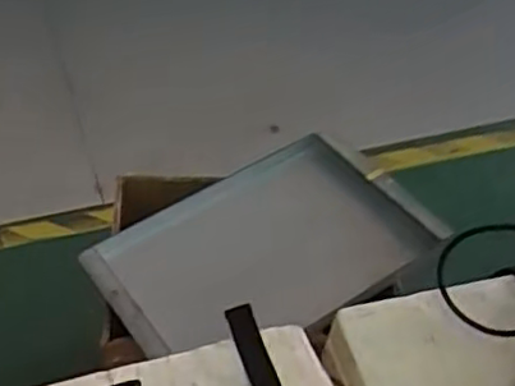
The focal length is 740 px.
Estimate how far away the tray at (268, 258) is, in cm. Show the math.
Edges: (128, 328), (403, 188)
Real span: about 36.3 cm
Apparent span = sqrt((403 - 128)^2 + (328 - 188)^2) = 309 px
Depth = focal length * real span / apparent span = 740 * 36.3 / 309 = 86.9 cm
